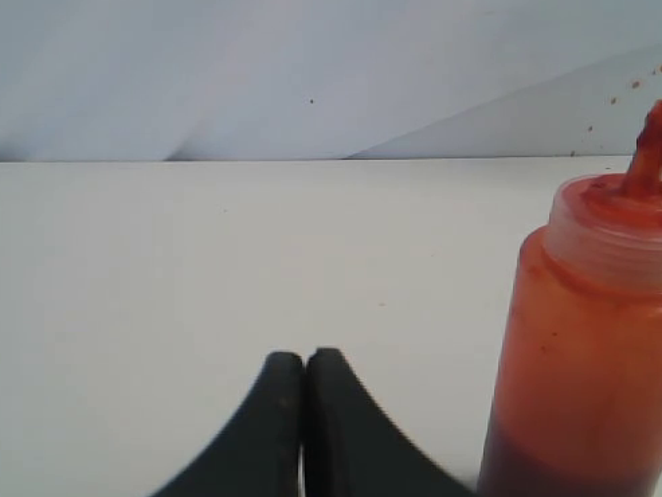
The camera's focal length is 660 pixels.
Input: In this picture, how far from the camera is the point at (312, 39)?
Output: 62.3 cm, roughly.
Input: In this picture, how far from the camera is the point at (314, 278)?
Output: 49.8 cm, roughly.
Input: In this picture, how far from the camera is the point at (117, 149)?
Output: 67.5 cm, roughly.
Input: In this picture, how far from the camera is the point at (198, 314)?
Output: 45.6 cm, roughly.
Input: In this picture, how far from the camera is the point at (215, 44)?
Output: 62.1 cm, roughly.
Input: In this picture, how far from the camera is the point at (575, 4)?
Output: 61.9 cm, roughly.
